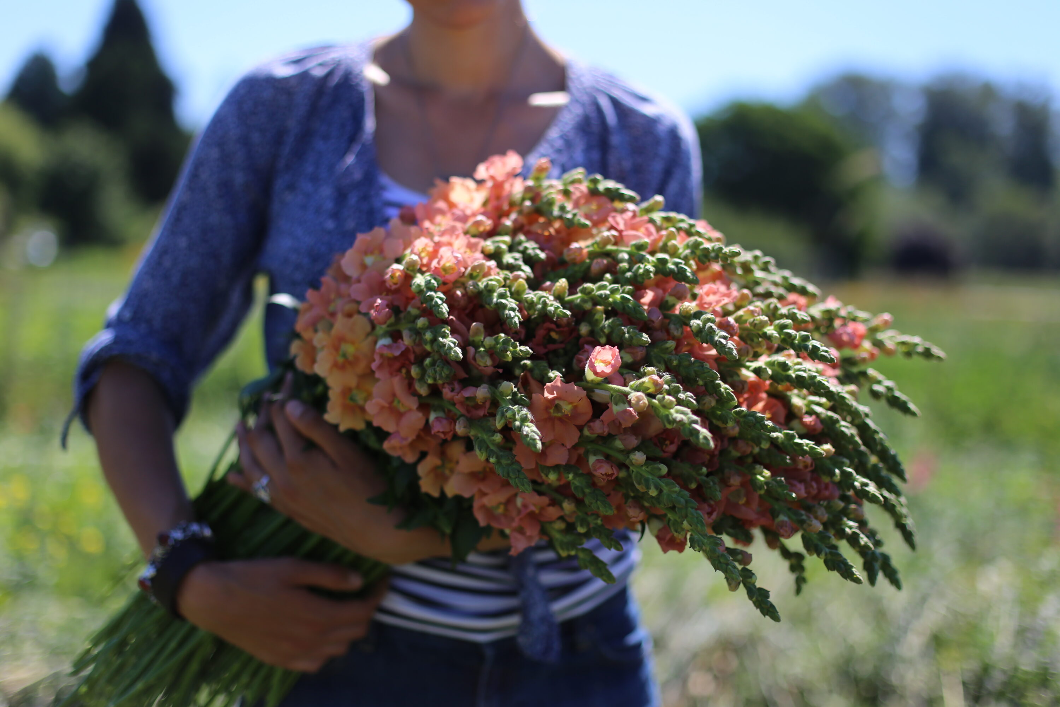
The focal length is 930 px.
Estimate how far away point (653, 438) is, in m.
0.547
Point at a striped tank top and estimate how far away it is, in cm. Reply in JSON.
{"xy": [490, 576], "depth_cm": 73.4}
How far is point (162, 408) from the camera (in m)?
0.769
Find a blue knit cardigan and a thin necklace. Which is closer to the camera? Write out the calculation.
Blue knit cardigan: pixel (323, 196), depth ~ 75.1 cm
Thin necklace: pixel (424, 105), depth ~ 83.4 cm
Depths: 75.1 < 83.4
Closer: blue knit cardigan
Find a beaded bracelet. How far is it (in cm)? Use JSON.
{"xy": [175, 562], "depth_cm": 71.8}
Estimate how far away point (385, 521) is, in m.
0.663
